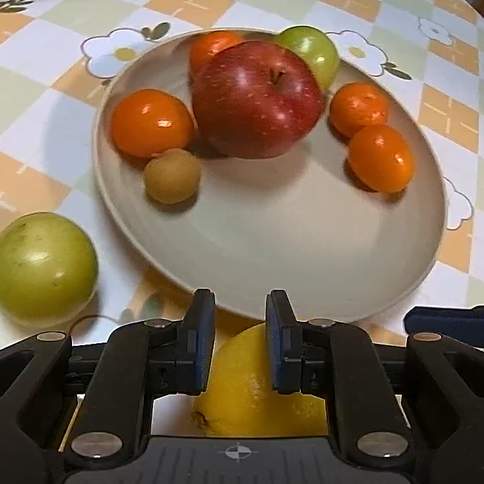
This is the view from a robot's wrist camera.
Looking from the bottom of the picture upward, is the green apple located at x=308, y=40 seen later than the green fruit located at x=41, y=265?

yes

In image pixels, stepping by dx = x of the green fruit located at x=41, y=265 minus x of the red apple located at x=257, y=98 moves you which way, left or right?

left

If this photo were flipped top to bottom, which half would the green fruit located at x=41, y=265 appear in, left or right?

left

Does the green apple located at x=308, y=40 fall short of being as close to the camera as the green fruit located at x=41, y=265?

yes

